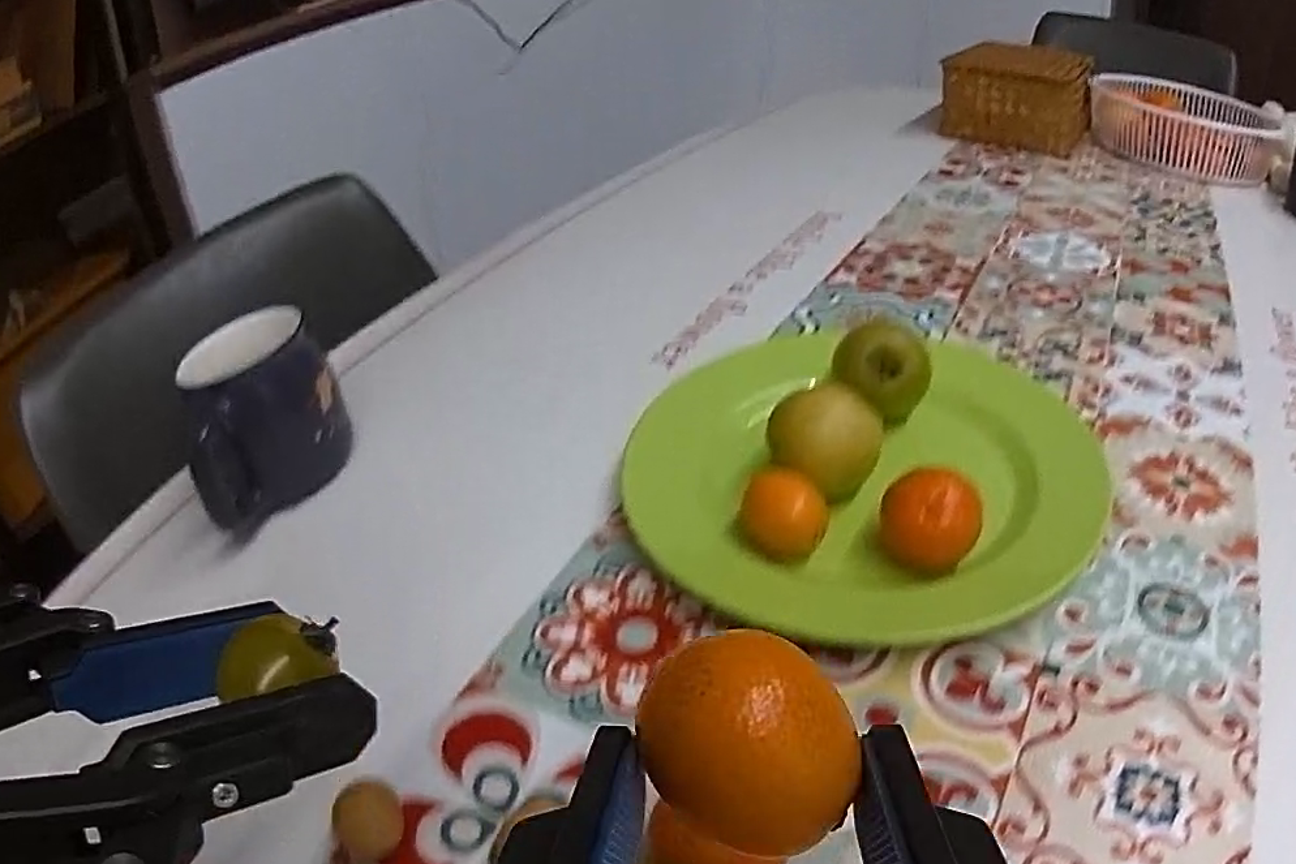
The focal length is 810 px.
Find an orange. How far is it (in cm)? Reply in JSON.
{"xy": [747, 738], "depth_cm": 10.1}
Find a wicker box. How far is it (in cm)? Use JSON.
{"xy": [1008, 97], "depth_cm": 76.2}
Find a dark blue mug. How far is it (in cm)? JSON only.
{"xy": [269, 420], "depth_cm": 35.1}
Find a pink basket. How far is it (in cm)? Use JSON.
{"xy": [1210, 137], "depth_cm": 71.2}
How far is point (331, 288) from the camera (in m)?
0.551
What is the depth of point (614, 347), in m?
0.482
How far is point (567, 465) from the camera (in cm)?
39.4
